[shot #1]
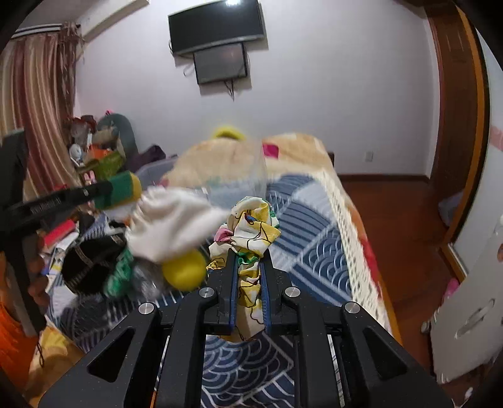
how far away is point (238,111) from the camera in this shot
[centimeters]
143.4
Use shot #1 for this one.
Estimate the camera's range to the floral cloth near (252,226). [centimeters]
11.7
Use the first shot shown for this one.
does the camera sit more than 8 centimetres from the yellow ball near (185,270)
yes
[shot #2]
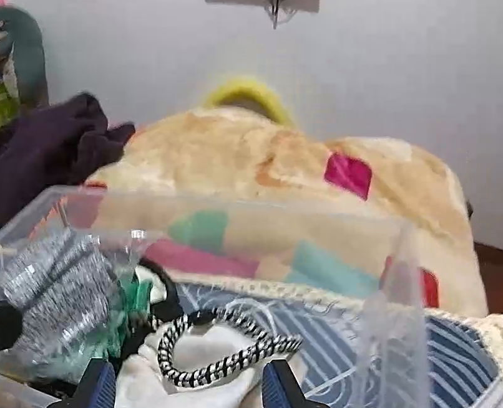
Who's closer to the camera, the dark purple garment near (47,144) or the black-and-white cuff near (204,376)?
black-and-white cuff
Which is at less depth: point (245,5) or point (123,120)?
point (245,5)
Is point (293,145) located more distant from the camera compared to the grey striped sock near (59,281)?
yes
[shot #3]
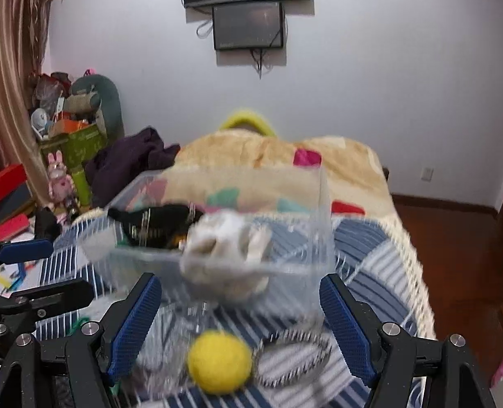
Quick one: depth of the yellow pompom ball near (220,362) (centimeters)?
14.7
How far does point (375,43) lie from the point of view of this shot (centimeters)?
112.9
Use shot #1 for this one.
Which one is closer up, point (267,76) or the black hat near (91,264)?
black hat near (91,264)
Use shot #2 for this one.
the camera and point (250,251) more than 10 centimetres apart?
yes
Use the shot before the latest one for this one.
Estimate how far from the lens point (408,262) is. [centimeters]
19.6
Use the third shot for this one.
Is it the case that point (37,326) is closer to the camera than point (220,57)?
yes
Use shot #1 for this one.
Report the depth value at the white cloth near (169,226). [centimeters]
18.1
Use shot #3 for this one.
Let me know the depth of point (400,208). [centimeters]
158.4
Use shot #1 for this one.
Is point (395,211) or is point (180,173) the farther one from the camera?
point (395,211)
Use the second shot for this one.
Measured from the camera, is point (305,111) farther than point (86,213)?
yes
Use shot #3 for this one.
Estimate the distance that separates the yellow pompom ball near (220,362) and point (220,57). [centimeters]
156.5
